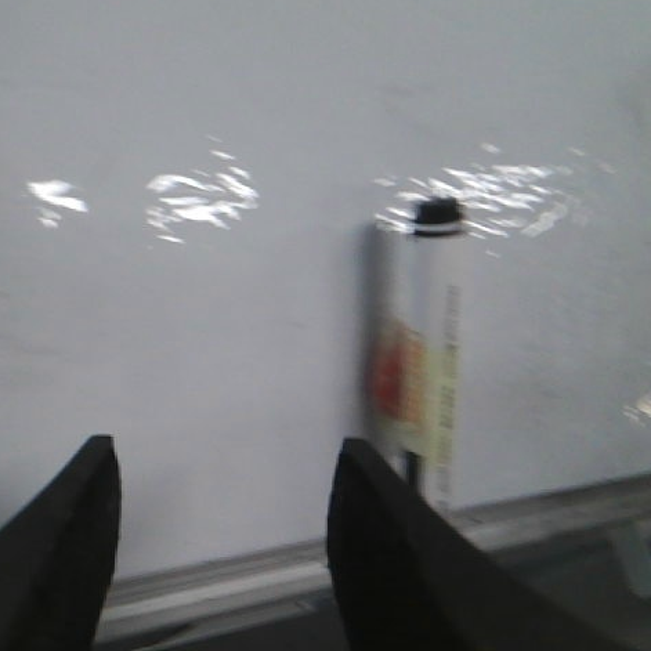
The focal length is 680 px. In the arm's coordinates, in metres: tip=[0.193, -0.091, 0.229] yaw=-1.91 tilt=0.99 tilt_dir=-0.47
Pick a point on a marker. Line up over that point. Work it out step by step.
Marker: pixel (427, 347)
Spot straight below the gripper: (129, 626)
Error right in the picture ~ 0.087 m
Error up in the picture ~ 0.082 m
Picture right, in the arm's axes = (cos(yaw), sin(yaw)) = (cos(-1.91), sin(-1.91)) = (-0.333, -0.943)
Picture up, in the arm's axes = (-sin(yaw), cos(yaw)) = (0.943, -0.333)
Move = error right * picture right + error up * picture up = 0.087 * (-0.333, -0.943) + 0.082 * (0.943, -0.333) = (0.048, -0.109) m
New position = tip + move = (0.193, -0.091) + (0.048, -0.109) = (0.241, -0.200) m
Distance to move = sqrt(0.048**2 + (-0.109)**2) = 0.119 m
Lined up already (within 0.02 m)? 0.119 >= 0.02, so no
